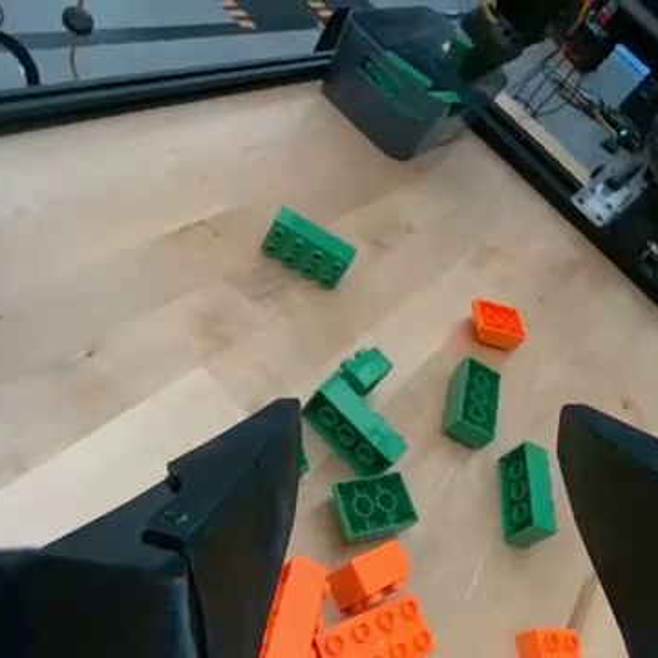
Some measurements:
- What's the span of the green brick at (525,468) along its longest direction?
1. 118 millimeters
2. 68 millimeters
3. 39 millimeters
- 2
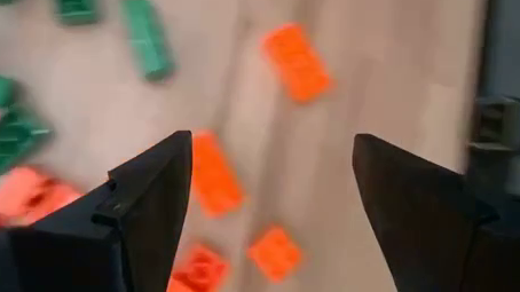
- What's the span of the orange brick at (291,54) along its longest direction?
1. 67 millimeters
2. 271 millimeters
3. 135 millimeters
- 1
